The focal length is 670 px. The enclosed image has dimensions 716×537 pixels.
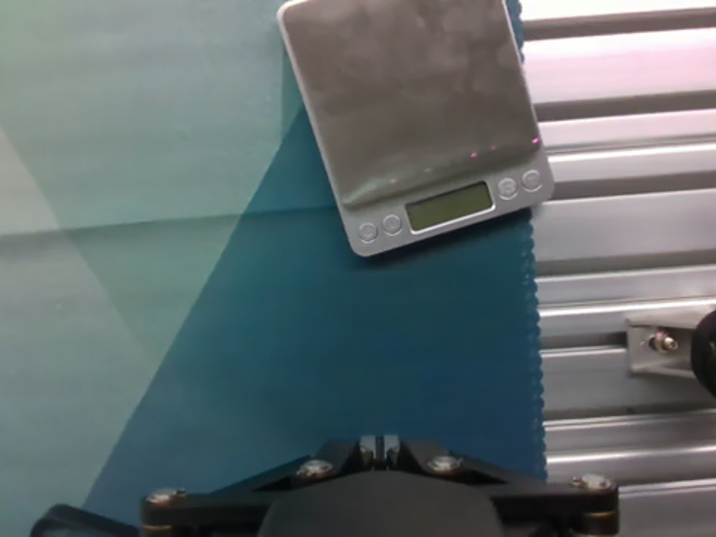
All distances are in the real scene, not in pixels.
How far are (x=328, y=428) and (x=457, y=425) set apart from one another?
6.8cm

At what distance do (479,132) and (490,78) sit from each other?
2.5cm

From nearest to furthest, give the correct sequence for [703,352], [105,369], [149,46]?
[703,352]
[149,46]
[105,369]

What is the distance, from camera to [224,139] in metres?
0.34

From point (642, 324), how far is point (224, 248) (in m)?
0.22

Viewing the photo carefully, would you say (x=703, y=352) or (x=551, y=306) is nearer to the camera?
(x=703, y=352)

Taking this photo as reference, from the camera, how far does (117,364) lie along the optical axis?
0.35 m

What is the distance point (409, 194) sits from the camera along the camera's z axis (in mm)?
327

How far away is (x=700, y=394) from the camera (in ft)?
1.15

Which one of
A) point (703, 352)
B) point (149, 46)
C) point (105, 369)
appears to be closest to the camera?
point (703, 352)

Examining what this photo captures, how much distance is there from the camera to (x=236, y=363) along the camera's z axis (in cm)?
35.4

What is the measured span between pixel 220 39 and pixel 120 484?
23.4cm

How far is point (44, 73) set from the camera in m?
0.34

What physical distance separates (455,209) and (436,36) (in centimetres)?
8.2

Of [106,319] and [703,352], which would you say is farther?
[106,319]

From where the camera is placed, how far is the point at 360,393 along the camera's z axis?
0.35 m

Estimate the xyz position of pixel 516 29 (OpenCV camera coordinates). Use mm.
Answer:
(78, -117, 327)

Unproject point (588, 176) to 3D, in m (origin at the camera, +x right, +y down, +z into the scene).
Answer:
(0.118, -0.047, 0.338)

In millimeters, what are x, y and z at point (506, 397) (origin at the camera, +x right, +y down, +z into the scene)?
(78, 68, 353)

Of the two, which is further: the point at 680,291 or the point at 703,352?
the point at 680,291

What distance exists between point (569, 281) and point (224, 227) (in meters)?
0.18

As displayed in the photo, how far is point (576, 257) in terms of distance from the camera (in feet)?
1.13

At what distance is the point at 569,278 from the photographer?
346 millimetres
